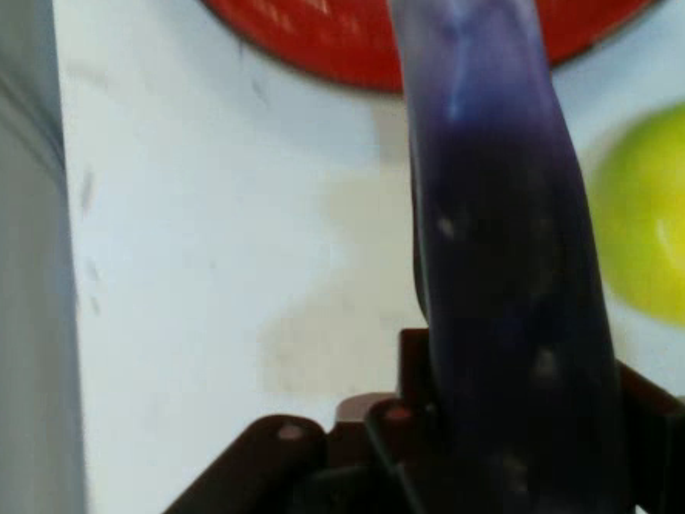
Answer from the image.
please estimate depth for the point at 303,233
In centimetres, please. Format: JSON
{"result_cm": 40.4}
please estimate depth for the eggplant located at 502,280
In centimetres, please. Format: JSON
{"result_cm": 15.3}
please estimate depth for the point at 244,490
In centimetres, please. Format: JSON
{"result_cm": 12.0}
